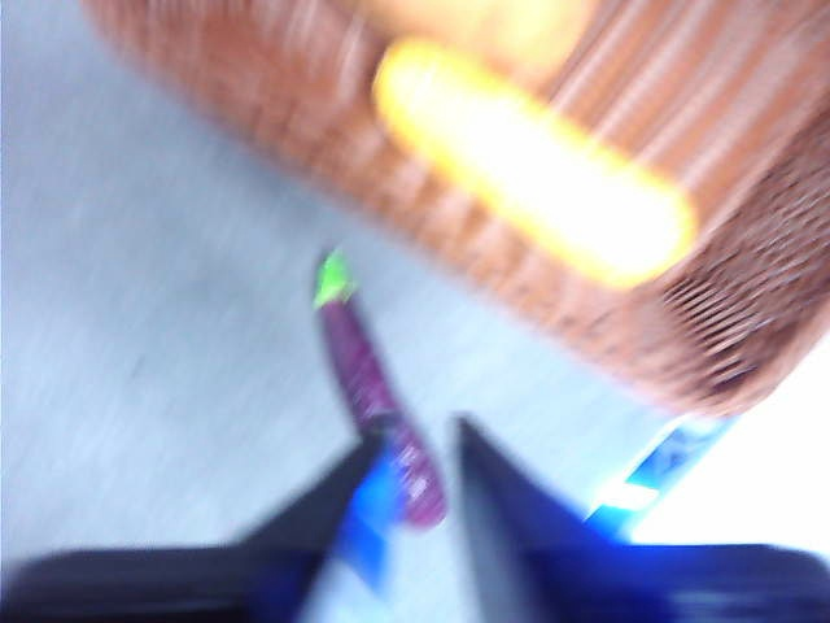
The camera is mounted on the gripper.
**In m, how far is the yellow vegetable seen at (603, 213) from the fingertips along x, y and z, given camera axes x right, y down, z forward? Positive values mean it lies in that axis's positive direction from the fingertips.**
(0.079, -0.071, 0.128)

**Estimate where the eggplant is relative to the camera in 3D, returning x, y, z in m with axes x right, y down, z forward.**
(-0.037, 0.033, 0.333)

